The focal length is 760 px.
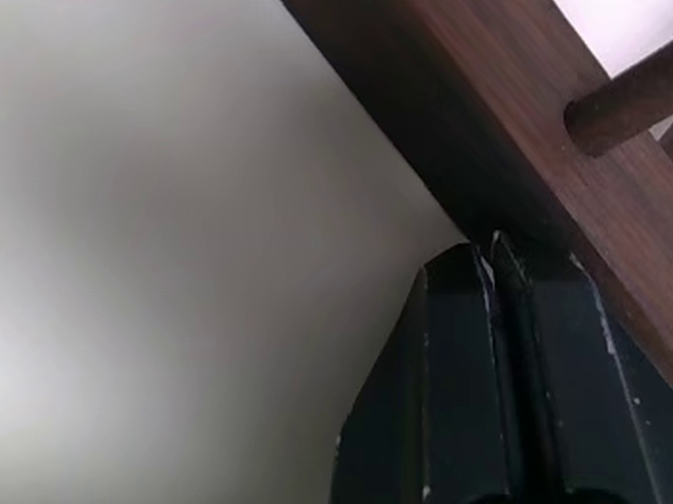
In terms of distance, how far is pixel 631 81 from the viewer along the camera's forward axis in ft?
0.270

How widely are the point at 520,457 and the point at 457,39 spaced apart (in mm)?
48

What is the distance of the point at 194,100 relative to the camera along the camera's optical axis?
0.096 metres

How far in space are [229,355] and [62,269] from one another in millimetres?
21

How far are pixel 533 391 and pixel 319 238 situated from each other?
41 mm

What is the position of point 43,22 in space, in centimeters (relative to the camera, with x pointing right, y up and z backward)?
(-3.4, 2.7, -9.1)

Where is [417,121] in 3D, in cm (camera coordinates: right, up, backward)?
(1.1, 1.7, -9.7)

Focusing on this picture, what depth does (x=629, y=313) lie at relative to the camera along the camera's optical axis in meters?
0.090

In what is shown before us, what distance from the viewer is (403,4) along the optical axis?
86 mm

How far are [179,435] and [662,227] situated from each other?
64mm

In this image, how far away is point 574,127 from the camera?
0.090 m

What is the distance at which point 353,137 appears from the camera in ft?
0.341

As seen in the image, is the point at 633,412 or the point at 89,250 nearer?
the point at 633,412

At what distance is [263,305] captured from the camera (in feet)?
0.305

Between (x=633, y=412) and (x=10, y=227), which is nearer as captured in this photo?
(x=633, y=412)

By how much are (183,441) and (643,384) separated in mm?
50

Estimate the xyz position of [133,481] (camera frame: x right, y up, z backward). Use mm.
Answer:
(-21, -24, -83)

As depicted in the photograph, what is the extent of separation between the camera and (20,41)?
0.294 feet

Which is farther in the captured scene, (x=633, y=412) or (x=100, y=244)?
(x=100, y=244)

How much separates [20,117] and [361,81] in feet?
0.137

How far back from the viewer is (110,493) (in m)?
0.083
